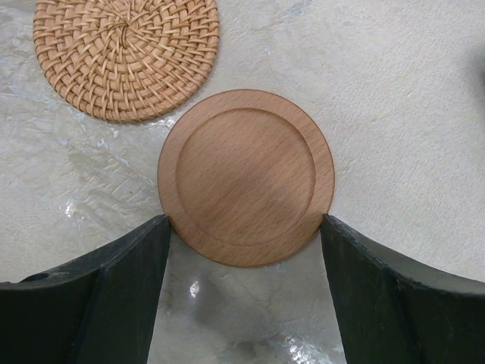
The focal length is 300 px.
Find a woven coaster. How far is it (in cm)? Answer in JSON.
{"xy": [125, 60], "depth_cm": 15.3}
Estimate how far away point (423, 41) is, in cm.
16.1
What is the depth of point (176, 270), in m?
0.154
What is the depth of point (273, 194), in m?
0.149
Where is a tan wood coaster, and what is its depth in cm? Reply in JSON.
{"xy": [246, 177], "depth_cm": 14.9}
